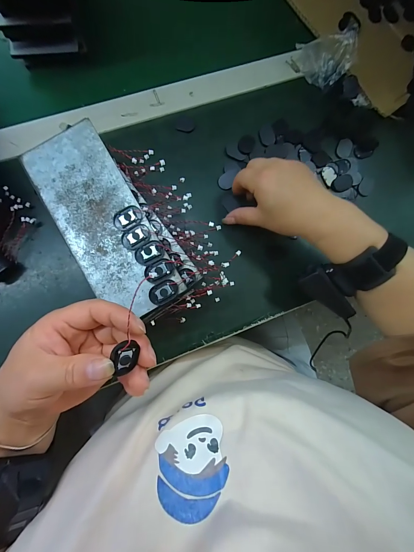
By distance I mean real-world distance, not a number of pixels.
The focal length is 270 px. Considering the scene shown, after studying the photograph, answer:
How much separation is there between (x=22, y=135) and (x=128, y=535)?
0.424m

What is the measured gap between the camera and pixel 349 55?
13.68 inches

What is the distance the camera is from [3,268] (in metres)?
0.294

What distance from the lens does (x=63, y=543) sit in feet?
0.530

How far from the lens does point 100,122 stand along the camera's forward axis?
1.107 feet

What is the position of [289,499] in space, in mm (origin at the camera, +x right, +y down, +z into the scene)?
(54, 146, 175)

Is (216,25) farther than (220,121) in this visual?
Yes

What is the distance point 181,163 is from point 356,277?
246 millimetres

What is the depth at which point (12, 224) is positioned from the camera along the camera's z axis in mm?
306

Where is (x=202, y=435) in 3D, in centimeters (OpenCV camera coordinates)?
(-0.4, 13.1, 22.0)

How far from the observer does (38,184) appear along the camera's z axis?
0.262 metres

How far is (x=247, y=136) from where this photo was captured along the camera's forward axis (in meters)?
0.361

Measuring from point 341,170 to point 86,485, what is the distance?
1.413ft

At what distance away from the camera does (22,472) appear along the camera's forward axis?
19.7 cm

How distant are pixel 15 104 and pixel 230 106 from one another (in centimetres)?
29.5

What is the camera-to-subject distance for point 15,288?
1.023 feet

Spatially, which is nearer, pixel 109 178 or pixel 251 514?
pixel 251 514

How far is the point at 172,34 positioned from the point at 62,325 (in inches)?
20.42

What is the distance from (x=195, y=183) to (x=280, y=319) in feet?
1.222

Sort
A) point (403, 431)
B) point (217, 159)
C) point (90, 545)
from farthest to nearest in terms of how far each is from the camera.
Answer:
point (217, 159), point (403, 431), point (90, 545)

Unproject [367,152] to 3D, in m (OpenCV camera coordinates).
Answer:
(0.226, -0.173, 0.376)

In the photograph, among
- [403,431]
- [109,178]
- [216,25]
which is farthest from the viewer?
[216,25]

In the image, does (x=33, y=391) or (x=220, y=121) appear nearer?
(x=33, y=391)
